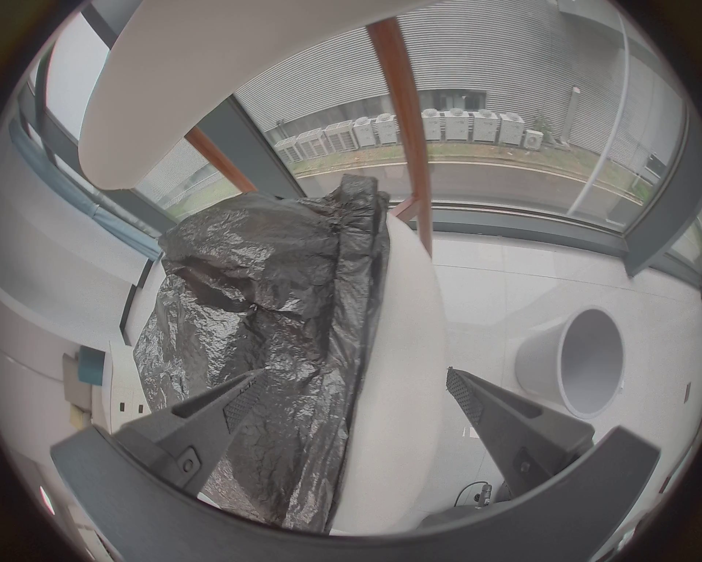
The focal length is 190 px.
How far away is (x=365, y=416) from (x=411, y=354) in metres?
0.059

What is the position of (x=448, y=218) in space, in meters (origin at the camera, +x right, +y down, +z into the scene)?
(0.344, -0.222, 0.609)

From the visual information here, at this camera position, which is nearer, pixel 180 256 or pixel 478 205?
pixel 180 256

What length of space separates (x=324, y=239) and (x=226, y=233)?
82 millimetres

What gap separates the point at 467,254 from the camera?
0.592m

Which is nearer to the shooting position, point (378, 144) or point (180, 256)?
point (180, 256)

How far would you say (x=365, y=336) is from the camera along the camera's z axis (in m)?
0.140

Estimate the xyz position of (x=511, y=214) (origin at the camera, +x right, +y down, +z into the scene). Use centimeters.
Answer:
(57.6, -24.3, 53.5)

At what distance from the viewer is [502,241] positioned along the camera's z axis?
56.1 centimetres

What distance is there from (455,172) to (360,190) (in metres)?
0.552

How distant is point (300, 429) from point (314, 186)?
79.9 cm

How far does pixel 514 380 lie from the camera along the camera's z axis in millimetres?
399

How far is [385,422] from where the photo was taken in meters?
0.123

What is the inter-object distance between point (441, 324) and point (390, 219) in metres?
0.123

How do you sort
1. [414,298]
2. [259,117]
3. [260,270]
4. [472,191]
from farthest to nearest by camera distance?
[472,191] → [259,117] → [414,298] → [260,270]

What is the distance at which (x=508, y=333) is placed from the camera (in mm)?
458

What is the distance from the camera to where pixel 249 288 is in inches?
5.14

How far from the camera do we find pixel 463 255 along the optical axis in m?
0.595

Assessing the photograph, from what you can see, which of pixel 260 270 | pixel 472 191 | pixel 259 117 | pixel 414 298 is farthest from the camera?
pixel 472 191

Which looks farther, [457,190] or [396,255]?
[457,190]

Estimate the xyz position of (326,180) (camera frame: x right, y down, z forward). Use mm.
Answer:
(-96, -398, 687)

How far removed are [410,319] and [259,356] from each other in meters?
0.122

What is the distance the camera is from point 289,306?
134 mm
